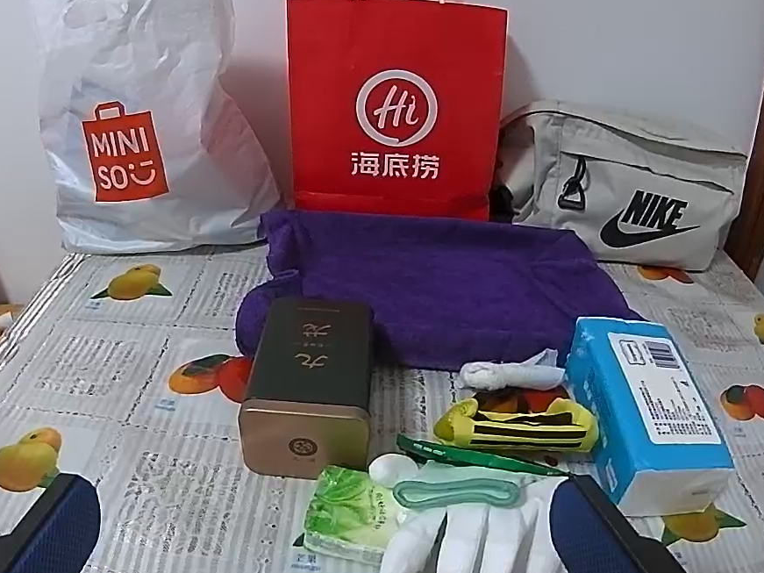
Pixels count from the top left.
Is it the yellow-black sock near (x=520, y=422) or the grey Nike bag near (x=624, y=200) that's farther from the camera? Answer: the grey Nike bag
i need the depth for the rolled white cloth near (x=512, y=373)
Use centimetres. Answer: about 39.9 cm
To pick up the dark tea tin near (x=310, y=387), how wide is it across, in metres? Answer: about 0.078 m
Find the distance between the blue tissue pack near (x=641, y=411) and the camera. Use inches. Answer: about 12.6 in
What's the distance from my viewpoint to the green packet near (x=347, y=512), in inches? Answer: about 12.2 in
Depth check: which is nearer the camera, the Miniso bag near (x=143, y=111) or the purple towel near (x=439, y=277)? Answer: the Miniso bag
